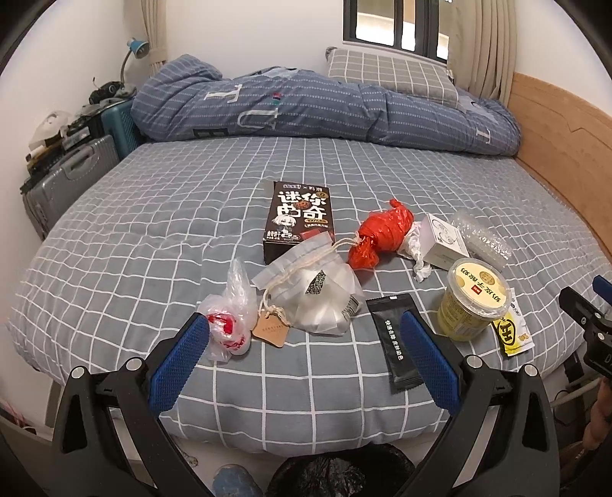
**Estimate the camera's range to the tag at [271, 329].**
235 millimeters

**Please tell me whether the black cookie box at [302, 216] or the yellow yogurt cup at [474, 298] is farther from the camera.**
the black cookie box

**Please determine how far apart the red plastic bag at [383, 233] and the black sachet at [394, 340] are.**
134 millimeters

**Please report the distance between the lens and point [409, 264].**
322 millimeters

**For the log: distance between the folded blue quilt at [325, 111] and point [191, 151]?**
488 millimeters

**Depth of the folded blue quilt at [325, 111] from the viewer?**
706 millimeters

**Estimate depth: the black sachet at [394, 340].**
227 millimeters

